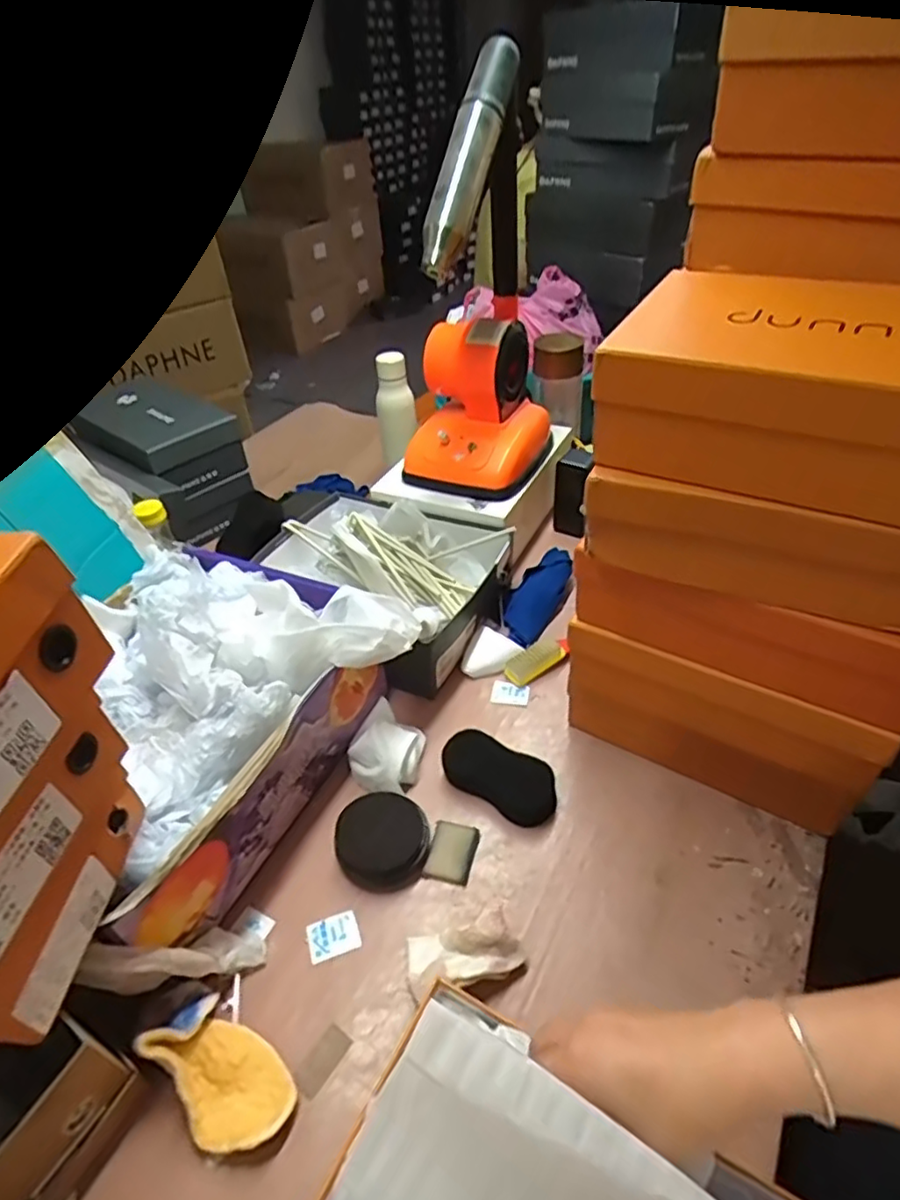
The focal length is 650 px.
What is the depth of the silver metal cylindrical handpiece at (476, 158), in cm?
73.1
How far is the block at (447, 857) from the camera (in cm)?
65.4
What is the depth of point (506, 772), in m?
0.679
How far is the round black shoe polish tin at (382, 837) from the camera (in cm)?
65.2
